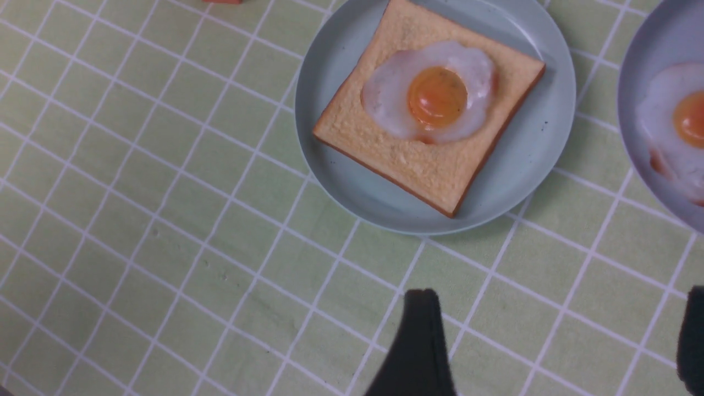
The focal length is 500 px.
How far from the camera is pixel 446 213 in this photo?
13.04 inches

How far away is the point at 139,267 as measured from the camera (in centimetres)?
39.1

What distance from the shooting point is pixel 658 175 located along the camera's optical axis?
1.016ft

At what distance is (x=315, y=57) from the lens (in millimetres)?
371

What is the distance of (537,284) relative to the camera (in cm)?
32.6

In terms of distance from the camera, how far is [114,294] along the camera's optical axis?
0.392 meters

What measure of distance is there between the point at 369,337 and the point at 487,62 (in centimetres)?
20.1

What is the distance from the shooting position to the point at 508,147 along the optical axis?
343mm

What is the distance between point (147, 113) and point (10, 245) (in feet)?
0.531

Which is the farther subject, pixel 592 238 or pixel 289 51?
pixel 289 51

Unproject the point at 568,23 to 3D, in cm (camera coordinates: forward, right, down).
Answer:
(35.1, 14.4, -12.9)

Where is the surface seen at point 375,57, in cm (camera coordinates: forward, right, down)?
(35.3, 0.9, -10.6)

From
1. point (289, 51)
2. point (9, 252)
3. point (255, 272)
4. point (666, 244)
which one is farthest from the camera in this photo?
point (9, 252)

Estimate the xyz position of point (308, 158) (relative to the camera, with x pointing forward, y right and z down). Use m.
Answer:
(0.354, -0.038, -0.035)

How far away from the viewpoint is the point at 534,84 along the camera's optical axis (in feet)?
1.112

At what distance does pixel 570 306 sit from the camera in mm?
320

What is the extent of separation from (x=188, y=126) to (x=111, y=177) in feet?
0.254

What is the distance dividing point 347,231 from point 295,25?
171 millimetres

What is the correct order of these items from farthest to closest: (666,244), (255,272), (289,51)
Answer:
(289,51)
(255,272)
(666,244)

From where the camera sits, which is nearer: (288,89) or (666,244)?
(666,244)

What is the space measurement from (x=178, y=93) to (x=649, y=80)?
0.349 meters

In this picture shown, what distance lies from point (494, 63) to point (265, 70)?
0.579 feet

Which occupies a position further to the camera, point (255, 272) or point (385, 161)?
point (255, 272)
